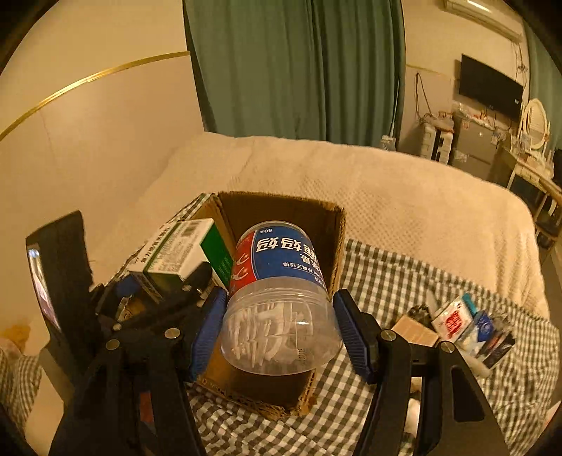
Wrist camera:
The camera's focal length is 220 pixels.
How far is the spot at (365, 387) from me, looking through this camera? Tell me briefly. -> Approximately 23.1 cm.
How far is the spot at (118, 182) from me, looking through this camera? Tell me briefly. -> Approximately 61.5 cm.
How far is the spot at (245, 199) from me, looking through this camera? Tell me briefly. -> Approximately 33.9 cm.
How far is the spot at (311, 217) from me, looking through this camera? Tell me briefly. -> Approximately 31.5 cm.
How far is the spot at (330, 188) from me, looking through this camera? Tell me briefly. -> Approximately 50.0 cm.
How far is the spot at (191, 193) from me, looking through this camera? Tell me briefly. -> Approximately 60.3 cm.
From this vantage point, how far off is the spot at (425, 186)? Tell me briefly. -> 43.3 cm or so.
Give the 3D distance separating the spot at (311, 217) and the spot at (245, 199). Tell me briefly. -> I'd say 10.9 cm.
